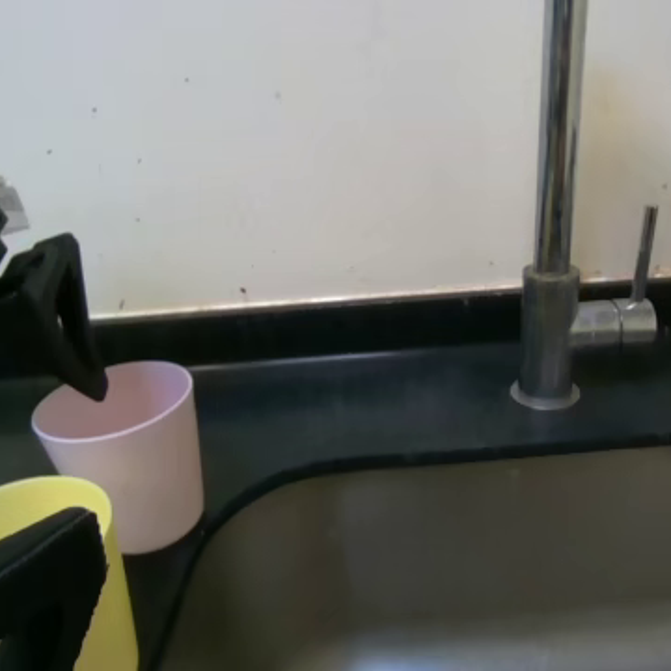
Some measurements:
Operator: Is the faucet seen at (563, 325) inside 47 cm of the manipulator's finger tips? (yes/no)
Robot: Yes.
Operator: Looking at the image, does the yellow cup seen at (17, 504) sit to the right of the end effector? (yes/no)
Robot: No.
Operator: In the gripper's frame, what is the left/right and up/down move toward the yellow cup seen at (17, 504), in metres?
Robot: Move the gripper 0.161 m to the left and 0.103 m down.
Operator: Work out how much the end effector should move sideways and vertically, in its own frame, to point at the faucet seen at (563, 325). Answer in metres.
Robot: The sideways and vertical offset from the gripper's axis to the faucet seen at (563, 325) is 0.106 m to the right and 0.110 m down.
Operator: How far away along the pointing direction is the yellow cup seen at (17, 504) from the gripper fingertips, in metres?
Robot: Looks like 0.118 m.
